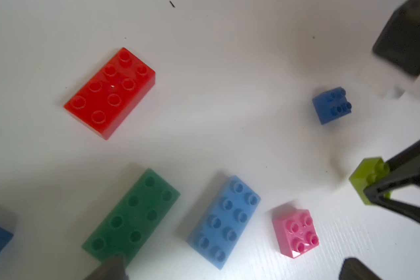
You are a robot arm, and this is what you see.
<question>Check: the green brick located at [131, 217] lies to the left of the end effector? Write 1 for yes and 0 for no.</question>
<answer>1</answer>
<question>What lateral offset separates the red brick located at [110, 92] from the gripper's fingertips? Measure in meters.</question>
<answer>left: 0.093m</answer>
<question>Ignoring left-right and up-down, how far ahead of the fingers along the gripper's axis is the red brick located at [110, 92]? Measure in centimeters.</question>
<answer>10.5cm</answer>
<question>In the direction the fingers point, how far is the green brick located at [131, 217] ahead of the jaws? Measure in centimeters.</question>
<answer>5.5cm</answer>
